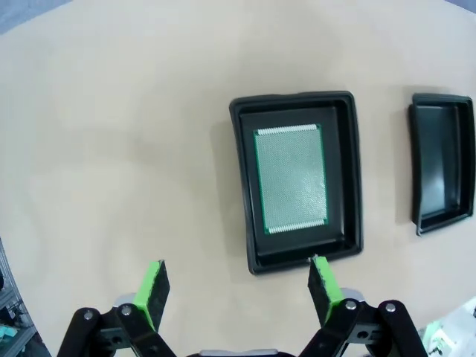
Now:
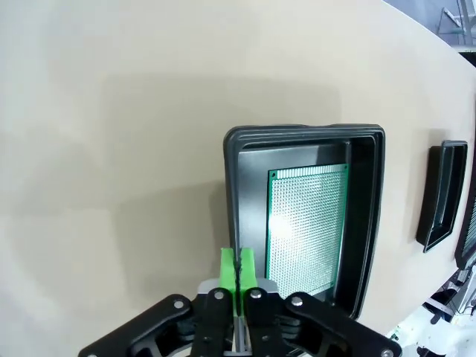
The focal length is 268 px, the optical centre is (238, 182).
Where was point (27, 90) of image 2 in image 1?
[32, 101]
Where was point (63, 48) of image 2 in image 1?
[47, 76]
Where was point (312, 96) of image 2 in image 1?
[210, 70]
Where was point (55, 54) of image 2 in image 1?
[43, 80]
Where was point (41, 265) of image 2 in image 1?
[37, 202]
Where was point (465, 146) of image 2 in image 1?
[468, 102]
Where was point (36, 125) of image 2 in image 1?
[36, 119]
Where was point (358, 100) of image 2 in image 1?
[267, 64]
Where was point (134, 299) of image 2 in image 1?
[87, 231]
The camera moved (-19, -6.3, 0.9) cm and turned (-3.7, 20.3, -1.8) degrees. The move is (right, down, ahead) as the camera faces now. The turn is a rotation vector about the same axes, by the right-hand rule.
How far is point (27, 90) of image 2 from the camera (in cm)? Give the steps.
In image 1: (32, 101)
Lens distortion: too large to triangulate
Depth ≈ 13.7 cm
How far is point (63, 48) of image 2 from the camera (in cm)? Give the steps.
In image 1: (47, 76)
Lens distortion: too large to triangulate
Depth ≈ 14.2 cm
